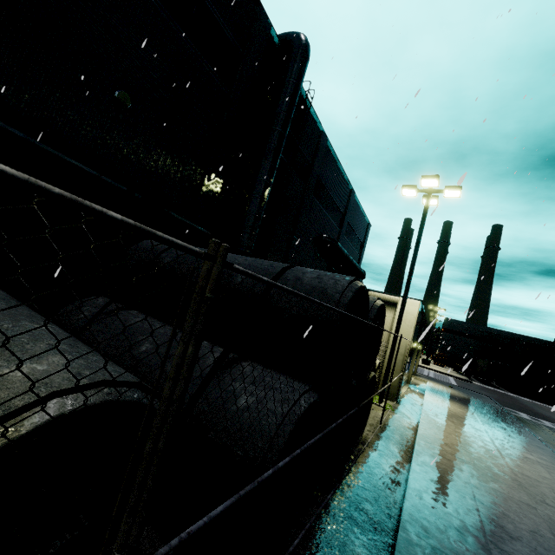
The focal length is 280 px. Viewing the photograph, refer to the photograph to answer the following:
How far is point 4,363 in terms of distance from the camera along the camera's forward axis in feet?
7.03

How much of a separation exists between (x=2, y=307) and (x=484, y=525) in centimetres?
824

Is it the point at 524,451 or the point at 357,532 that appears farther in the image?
the point at 524,451

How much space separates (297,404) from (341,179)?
22.9 m

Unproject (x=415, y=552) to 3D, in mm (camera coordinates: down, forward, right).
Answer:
(3810, 3840, 1914)

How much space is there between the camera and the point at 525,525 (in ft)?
17.6

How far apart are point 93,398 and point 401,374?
43.2 ft

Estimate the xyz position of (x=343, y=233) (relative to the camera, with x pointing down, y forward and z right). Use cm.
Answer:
(-407, 2580, 617)

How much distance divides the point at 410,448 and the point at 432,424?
2.94 m

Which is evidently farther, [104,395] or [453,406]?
[453,406]

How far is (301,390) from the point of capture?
358 cm

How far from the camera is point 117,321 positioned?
5.25 metres

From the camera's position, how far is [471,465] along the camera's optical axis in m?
7.65

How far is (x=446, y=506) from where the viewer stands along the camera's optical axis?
5211mm

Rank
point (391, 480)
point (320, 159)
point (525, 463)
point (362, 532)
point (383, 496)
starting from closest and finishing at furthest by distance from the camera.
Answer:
point (362, 532)
point (383, 496)
point (391, 480)
point (525, 463)
point (320, 159)

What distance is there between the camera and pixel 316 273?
4.72 metres

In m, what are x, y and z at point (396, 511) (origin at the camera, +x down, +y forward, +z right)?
(4.38, 5.20, 2.23)

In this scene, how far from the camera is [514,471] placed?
815 cm

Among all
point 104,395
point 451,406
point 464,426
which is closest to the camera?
point 104,395

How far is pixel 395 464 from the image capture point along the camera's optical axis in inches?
274

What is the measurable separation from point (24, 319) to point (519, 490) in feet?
35.2

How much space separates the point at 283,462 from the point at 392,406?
11.3m

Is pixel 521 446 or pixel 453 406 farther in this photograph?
pixel 453 406
